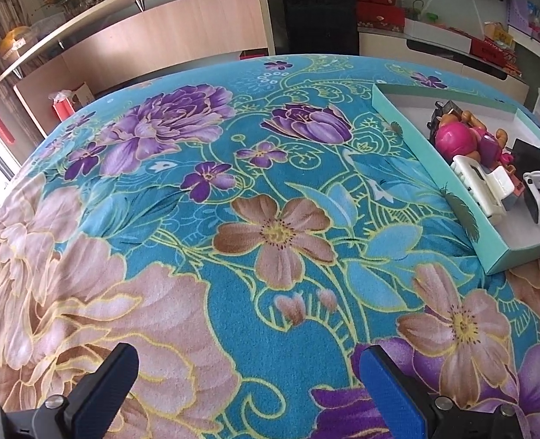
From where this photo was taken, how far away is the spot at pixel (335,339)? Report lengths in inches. 4.8 inches
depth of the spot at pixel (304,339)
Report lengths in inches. 4.9 inches
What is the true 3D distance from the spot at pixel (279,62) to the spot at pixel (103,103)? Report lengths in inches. 13.3 inches
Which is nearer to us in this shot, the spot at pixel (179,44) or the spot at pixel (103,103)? the spot at pixel (103,103)
